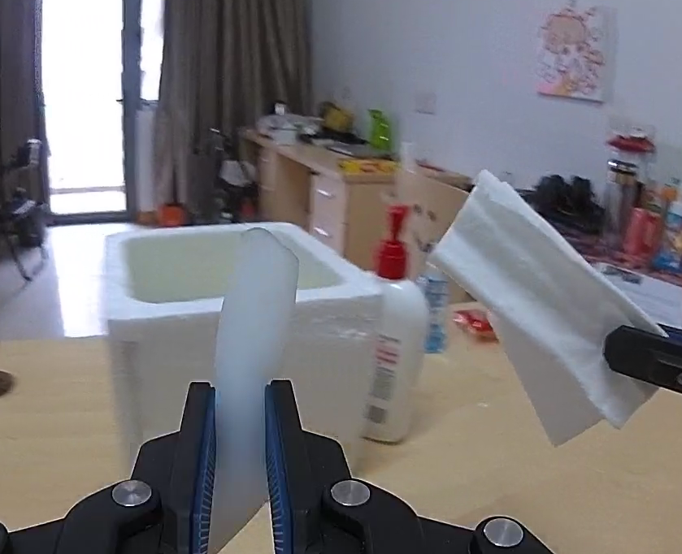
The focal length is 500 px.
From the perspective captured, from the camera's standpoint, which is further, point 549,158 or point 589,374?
point 549,158

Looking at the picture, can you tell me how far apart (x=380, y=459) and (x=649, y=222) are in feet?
3.46

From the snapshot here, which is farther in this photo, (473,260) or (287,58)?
(287,58)

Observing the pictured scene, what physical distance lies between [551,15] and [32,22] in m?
3.26

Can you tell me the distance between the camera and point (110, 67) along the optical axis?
10.461 feet

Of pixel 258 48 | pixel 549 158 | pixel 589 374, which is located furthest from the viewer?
pixel 258 48

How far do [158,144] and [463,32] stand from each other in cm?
236.2

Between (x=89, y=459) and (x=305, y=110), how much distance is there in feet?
11.72

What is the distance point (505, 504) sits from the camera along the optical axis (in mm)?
358

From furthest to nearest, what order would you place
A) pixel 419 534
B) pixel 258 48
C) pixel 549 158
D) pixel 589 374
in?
pixel 258 48 > pixel 549 158 > pixel 589 374 > pixel 419 534

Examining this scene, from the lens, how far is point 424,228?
1.23 metres

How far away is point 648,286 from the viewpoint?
87.9 cm

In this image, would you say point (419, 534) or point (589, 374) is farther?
point (589, 374)

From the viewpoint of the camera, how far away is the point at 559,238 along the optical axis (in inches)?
7.48

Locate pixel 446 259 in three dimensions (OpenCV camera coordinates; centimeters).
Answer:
(4.2, -0.7, 19.7)

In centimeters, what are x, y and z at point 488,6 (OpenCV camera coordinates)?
(62.3, -102.5, 169.2)

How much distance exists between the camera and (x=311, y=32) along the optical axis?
11.339ft

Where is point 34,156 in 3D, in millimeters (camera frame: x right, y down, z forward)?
(-1663, -677, 2329)

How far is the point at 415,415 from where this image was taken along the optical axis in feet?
1.53

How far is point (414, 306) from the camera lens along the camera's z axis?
1.257ft

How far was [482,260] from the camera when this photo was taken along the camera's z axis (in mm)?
197

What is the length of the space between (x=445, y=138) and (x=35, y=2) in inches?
116.10

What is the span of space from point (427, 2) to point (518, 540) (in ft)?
7.96
